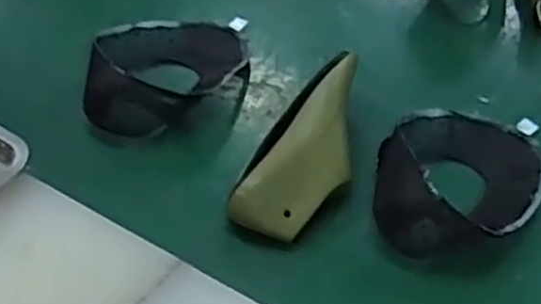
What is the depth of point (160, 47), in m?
0.817
